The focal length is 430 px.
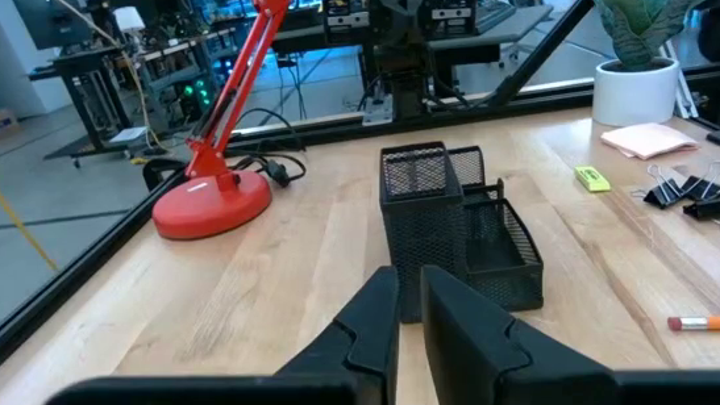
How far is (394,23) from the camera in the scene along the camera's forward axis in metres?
0.47

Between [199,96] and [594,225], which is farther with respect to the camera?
[199,96]

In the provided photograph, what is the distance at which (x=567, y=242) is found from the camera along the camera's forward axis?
0.36 meters

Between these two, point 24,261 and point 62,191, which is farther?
point 62,191

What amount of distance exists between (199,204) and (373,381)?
495mm

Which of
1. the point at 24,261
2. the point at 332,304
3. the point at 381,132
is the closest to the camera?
the point at 332,304

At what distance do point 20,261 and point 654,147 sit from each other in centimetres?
297.5

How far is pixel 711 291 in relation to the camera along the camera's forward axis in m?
0.29

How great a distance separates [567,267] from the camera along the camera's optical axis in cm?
33.6

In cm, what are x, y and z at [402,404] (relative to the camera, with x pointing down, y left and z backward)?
(12.1, -2.5, -25.4)

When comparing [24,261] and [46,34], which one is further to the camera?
[46,34]

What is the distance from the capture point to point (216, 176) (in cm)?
52.4

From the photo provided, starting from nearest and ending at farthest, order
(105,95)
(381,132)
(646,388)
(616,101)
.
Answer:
(646,388) → (616,101) → (381,132) → (105,95)

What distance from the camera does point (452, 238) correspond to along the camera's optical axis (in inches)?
11.23

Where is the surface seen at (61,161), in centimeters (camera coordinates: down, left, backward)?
(-40.3, 290.2, -414.8)

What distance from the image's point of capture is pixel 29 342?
0.37m

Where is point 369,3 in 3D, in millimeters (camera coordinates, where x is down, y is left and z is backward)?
(-224, -11, -479)

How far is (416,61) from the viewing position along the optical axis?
0.65m

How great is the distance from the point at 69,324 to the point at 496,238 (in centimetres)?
38.9

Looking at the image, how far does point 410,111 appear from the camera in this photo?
69.8cm

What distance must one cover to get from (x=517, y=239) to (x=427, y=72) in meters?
0.41

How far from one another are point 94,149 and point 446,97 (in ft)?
13.53

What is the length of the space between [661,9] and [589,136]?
0.546ft
